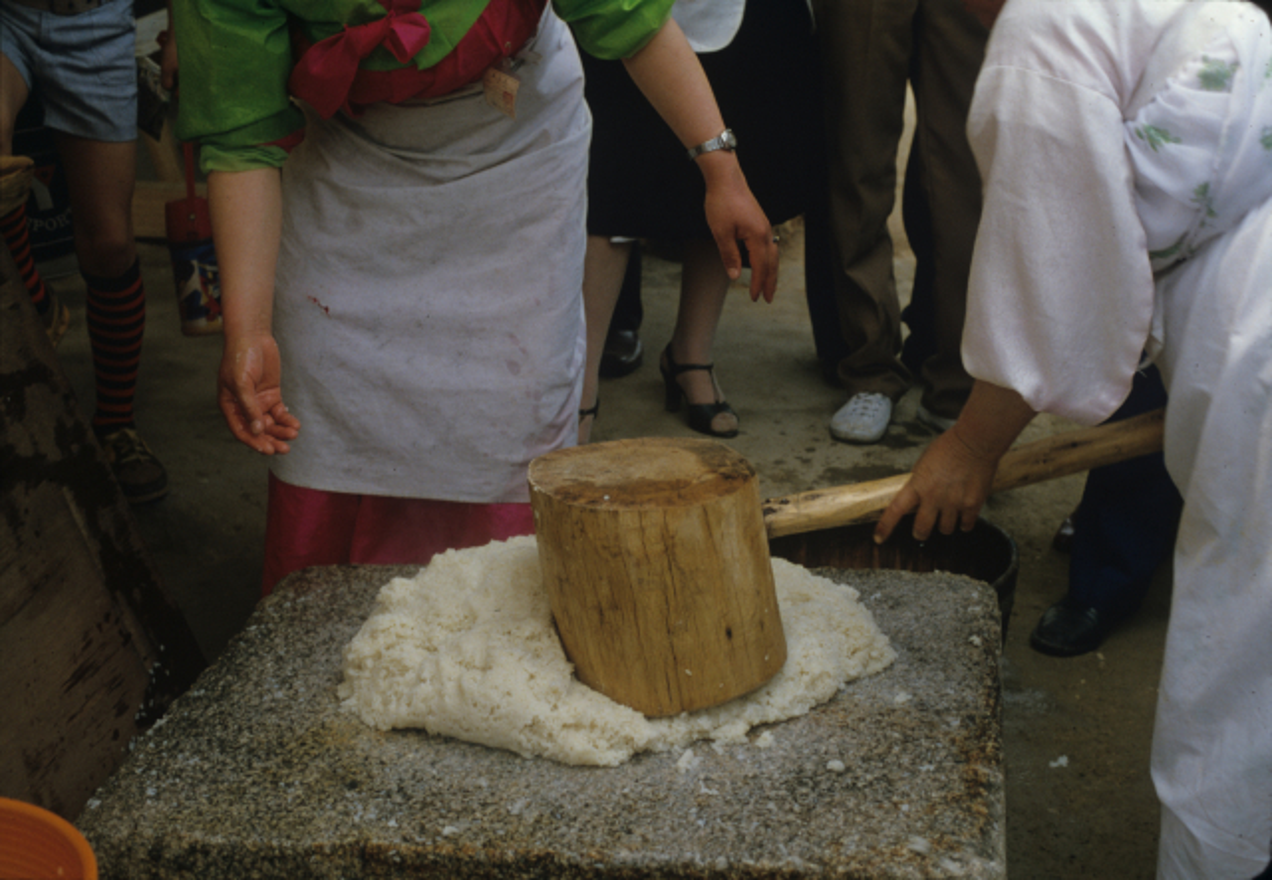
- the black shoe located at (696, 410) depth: 2.6 m
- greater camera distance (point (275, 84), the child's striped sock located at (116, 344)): the child's striped sock located at (116, 344)
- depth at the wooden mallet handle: 1.4 m
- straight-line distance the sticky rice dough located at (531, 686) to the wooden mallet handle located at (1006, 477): 0.5 m
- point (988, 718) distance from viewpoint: 1.2 m
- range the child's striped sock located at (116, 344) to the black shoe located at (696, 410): 0.9 m
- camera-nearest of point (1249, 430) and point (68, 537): point (1249, 430)
